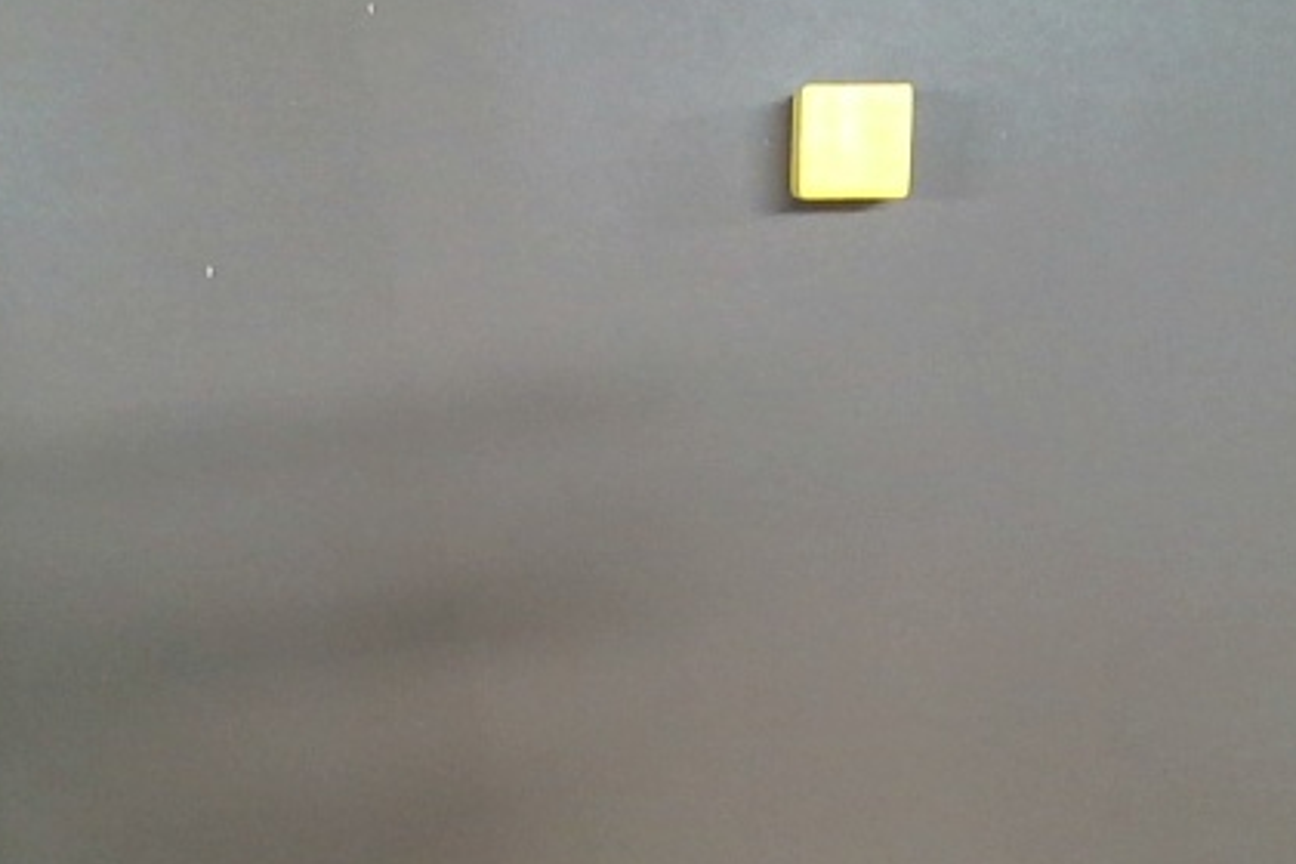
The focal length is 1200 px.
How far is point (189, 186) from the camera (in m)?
0.591
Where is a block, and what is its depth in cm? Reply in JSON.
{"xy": [853, 128], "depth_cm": 53.9}
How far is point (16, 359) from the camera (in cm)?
61.7
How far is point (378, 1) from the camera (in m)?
0.565
